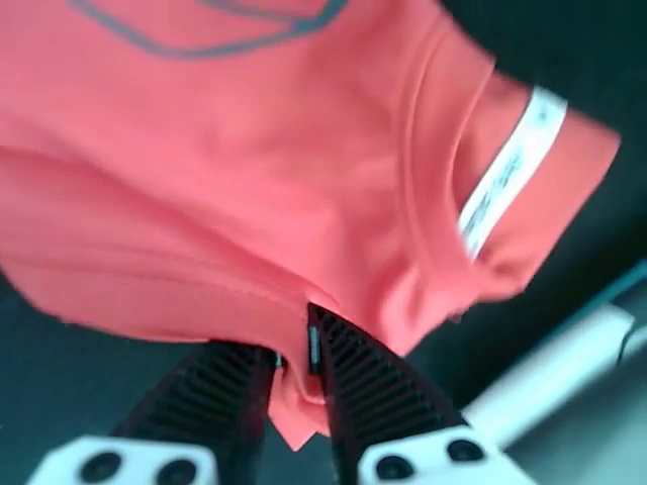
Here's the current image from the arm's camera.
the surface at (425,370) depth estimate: 196 millimeters
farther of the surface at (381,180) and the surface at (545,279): The surface at (545,279)
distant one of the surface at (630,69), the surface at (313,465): The surface at (313,465)
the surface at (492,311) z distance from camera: 186 millimeters
